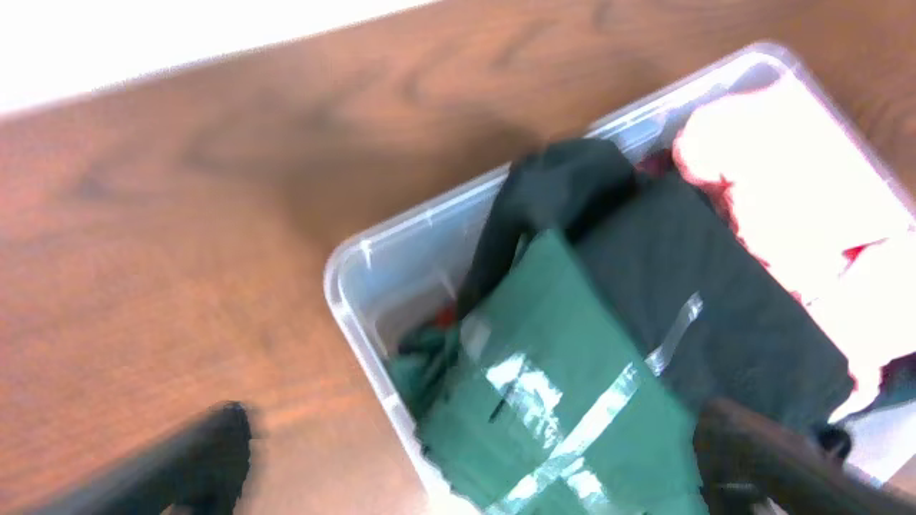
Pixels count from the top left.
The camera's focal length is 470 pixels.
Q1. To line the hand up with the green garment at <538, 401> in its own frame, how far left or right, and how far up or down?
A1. Aligning the claw with the green garment at <538, 401> in the tool frame takes 4.2cm to the right and 10.6cm down.

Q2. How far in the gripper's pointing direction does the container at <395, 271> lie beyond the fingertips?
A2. Looks like 22.1cm.

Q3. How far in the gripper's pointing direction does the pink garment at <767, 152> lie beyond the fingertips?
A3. Looks like 27.2cm.

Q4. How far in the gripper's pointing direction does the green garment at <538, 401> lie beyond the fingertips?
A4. Looks like 11.9cm.

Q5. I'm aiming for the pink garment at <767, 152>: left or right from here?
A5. The pink garment at <767, 152>? right.

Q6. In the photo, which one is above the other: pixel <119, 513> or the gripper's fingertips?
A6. The gripper's fingertips appear above pixel <119, 513> in the photo.

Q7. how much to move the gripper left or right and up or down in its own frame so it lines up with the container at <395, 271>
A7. In the gripper's own frame, pointing the fingers straight at the container at <395, 271> calls for a shift of 4.6cm to the left and 8.1cm down.

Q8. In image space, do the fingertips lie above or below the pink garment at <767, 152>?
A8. The fingertips appear below the pink garment at <767, 152> in the photo.

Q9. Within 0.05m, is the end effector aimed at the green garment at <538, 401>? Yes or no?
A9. No.

